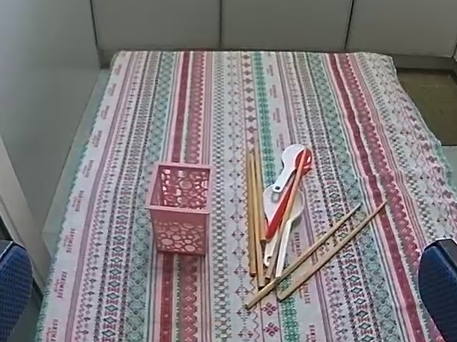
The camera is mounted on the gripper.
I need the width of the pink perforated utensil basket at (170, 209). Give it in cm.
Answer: 7.2 cm
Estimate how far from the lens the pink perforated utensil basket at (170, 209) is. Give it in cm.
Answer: 53.5 cm
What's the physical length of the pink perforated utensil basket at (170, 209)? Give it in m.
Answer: 0.122 m
